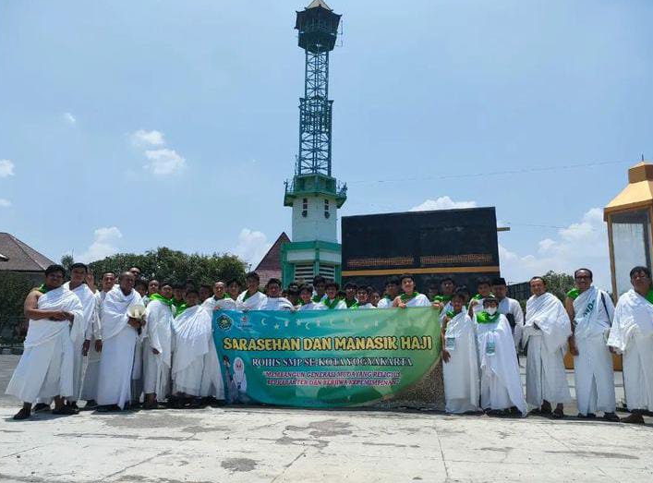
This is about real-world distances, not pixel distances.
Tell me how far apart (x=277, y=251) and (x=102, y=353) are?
44.8 meters

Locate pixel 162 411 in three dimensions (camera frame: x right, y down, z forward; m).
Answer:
(-2.05, 2.12, 6.29)

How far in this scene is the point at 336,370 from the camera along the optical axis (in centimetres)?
697

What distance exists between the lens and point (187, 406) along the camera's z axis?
6.77 m

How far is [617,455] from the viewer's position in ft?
13.5

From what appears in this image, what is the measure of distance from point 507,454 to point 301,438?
5.85 ft

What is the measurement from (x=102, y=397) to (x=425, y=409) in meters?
4.18

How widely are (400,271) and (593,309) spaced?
11452 mm

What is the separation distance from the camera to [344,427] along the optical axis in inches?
204

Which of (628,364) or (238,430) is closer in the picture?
(238,430)

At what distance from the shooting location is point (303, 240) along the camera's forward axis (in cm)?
3847

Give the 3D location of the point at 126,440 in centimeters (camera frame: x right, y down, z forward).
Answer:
(-178, 177, 447)

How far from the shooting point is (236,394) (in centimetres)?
723

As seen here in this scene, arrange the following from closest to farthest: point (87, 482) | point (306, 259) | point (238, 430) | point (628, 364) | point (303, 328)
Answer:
point (87, 482) → point (238, 430) → point (628, 364) → point (303, 328) → point (306, 259)

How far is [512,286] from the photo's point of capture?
75.0ft

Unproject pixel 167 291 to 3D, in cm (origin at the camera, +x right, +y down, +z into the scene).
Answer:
(-236, 74, 747)

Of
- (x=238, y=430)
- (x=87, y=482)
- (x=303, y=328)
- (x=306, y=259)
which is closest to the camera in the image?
(x=87, y=482)

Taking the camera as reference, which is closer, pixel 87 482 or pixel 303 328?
pixel 87 482

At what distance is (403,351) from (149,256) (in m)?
33.7

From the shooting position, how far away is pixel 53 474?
346 cm

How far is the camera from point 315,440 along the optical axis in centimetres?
450

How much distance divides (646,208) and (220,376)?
24.4 ft

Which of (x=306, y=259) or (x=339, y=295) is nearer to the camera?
(x=339, y=295)
